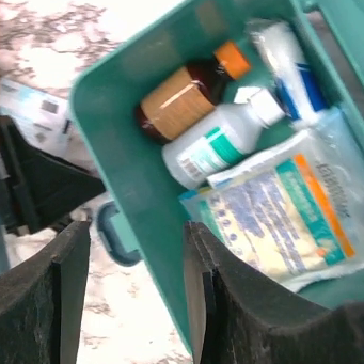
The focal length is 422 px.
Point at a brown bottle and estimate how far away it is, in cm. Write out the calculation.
Pixel: (179, 102)
Edge pixels: (145, 131), (241, 52)
Apparent size = √((241 - 145)² + (131 - 52)²) = 124 px
True size ≈ 9.8 cm
Distance from the camera = focal length · true size / apparent size = 422 · 9.8 / 124 = 33.4 cm
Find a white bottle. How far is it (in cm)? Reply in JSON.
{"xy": [222, 141], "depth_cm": 32.8}
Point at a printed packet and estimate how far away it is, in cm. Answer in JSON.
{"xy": [297, 211], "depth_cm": 29.4}
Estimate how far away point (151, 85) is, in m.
0.36
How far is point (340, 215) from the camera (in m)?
0.28
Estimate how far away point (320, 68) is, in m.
0.27
